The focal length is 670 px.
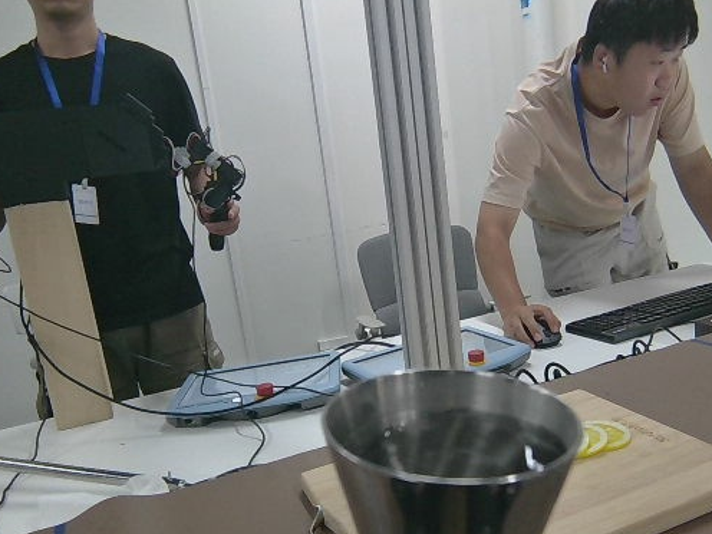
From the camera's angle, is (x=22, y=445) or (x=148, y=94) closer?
(x=22, y=445)

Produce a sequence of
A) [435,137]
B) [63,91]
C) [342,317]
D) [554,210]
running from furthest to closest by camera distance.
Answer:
[342,317]
[554,210]
[63,91]
[435,137]

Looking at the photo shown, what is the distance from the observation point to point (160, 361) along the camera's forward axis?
156.8 cm

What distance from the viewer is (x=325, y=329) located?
2.77m

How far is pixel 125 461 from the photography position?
101.1cm

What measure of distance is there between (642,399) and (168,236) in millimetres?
1174

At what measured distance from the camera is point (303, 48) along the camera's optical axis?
261.7 cm

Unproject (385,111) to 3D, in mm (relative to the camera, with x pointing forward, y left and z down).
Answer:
(681, -30, -157)

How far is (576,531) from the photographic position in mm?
470

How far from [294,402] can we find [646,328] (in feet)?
2.28

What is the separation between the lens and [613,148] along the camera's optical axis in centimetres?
159.5

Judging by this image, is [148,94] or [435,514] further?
[148,94]

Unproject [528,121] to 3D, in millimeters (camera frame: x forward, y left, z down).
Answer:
(1557, -404, -340)

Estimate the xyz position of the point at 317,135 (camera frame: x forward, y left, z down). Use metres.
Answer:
(2.670, 0.148, -0.516)

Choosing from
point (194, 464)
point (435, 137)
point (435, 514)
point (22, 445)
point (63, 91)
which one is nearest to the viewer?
point (435, 514)

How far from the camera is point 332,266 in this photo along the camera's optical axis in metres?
2.75

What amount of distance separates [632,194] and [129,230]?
4.019ft

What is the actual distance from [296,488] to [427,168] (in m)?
0.35

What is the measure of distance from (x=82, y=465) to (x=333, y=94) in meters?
1.95

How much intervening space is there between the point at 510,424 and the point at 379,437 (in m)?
0.04

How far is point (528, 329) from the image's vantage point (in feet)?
4.30

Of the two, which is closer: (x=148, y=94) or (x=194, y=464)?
(x=194, y=464)

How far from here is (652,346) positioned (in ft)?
3.89
